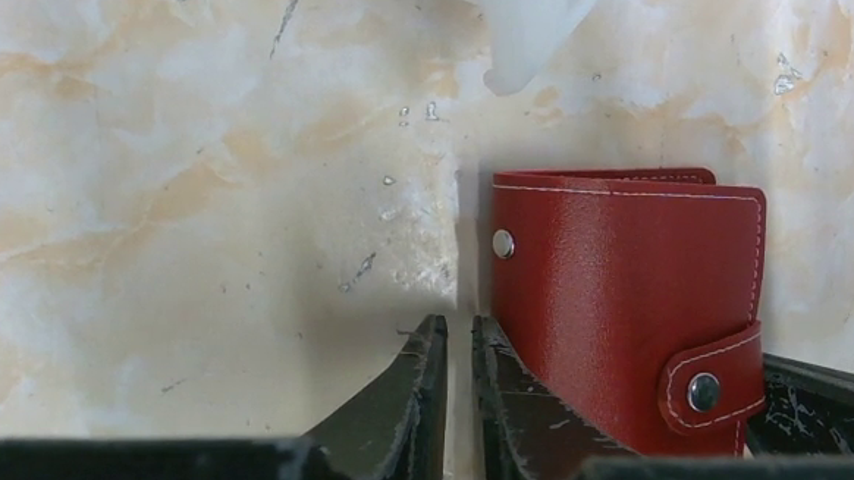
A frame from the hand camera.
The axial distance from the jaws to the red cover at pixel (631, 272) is 0.4 in.
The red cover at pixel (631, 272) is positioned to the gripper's right.
